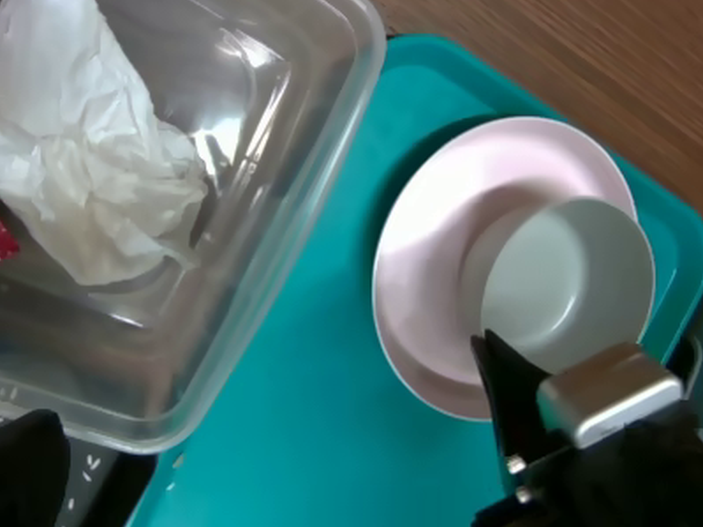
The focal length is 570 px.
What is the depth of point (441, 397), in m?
0.347
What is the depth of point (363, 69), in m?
0.209
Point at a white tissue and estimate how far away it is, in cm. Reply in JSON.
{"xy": [53, 134], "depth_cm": 24.1}
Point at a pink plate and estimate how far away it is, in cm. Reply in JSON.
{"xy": [524, 161], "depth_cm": 34.2}
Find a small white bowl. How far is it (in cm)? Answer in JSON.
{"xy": [559, 265], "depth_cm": 37.0}
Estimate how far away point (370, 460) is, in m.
0.361
